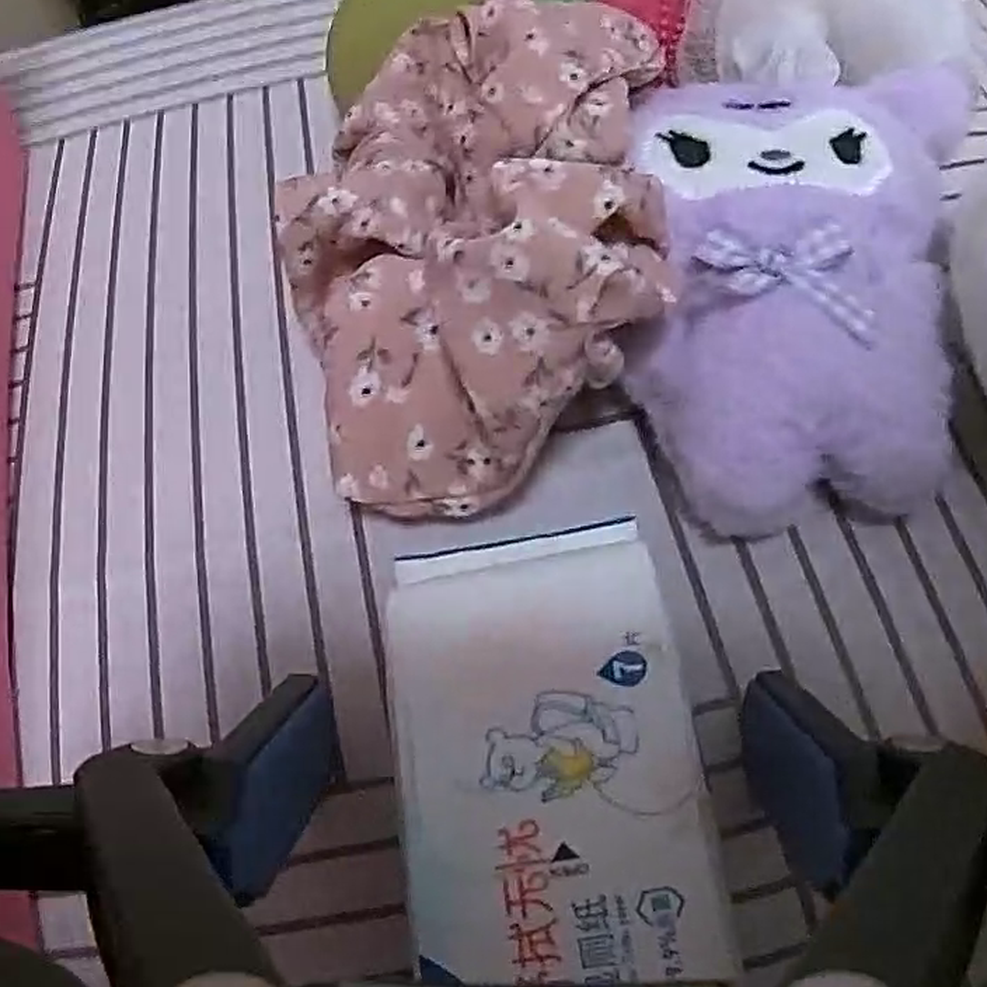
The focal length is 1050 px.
### With the photo rotated by one half turn, is the purple plush to the right or left of the floral scrunchie?
left

### Scanning the photo bottom row first and moving up, which gets encountered earlier, the tissue pack or the floral scrunchie?
the tissue pack

### To stop the purple plush from being pushed sideways into the tissue pack, which side of the purple plush should a stopper go on, right or left, as the camera sees it?
left

